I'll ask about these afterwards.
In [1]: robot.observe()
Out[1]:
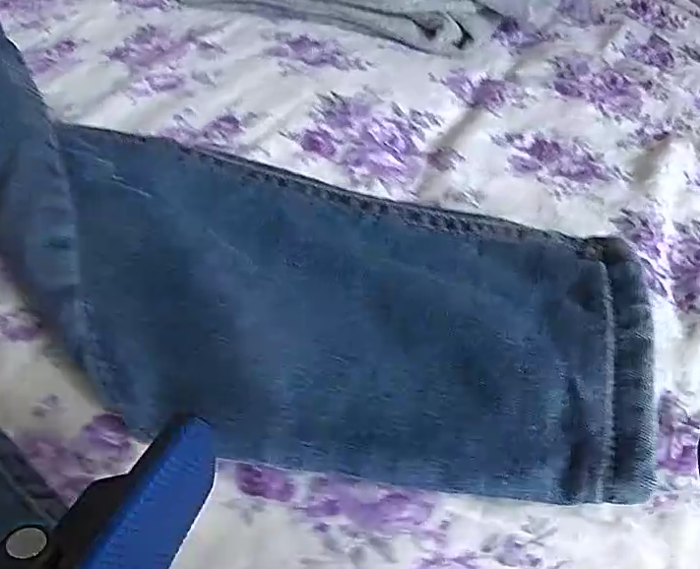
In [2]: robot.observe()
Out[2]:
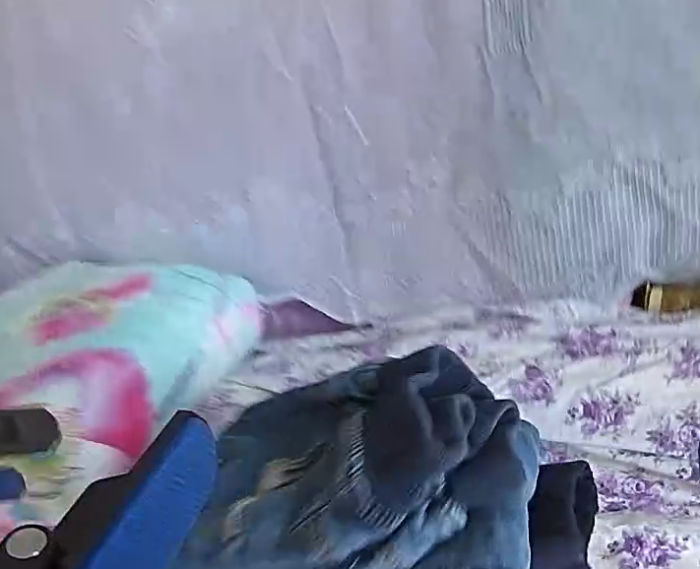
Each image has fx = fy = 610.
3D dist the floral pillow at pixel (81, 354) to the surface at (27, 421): 17.6 inches.
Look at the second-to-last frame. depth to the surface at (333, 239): 8.5 inches.
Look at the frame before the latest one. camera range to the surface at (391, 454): 6.4 inches.
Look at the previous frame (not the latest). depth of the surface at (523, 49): 14.5 inches.
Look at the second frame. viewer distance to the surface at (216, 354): 28.0 inches.
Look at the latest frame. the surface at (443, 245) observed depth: 26.2 inches.
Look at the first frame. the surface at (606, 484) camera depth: 5.8 inches.
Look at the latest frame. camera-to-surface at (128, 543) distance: 3.3 inches.
